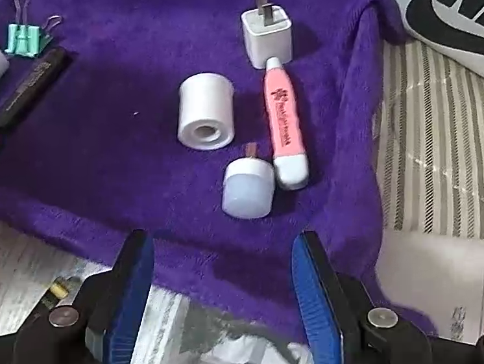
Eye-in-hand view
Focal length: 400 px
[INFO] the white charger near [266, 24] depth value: 0.233 metres
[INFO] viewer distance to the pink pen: 0.196 metres
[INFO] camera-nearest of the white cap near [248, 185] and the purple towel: The white cap
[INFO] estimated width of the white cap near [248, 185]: 0.023 metres
